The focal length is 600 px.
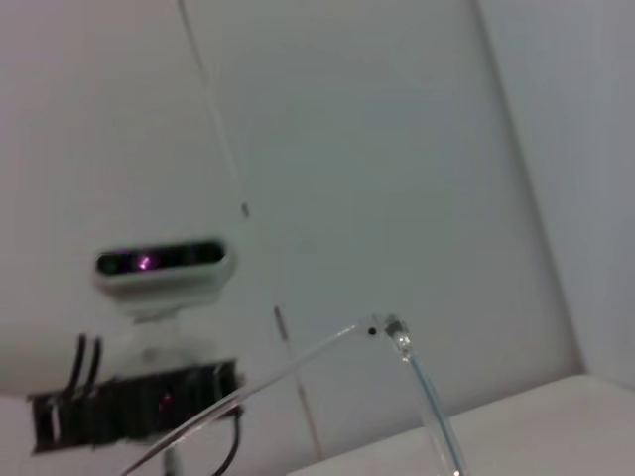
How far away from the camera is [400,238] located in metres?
0.789

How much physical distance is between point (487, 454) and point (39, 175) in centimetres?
60.2

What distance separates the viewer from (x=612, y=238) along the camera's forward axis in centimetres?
66.4

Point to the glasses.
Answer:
(396, 330)

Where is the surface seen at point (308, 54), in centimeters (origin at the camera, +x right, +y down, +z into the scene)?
(-2.1, -23.7, 76.8)

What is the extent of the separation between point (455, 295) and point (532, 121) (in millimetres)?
241

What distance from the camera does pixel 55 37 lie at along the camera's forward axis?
0.717 meters

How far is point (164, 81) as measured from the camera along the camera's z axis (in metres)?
0.737

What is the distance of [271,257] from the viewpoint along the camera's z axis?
0.760 meters

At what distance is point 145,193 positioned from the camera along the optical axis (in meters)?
0.735

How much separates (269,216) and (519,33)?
0.374 m

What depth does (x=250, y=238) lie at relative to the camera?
756mm

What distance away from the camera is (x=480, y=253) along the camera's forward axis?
806 millimetres

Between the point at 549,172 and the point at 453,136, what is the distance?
5.14 inches

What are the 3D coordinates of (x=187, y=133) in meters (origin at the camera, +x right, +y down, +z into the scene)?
(-0.169, -0.131, 0.743)
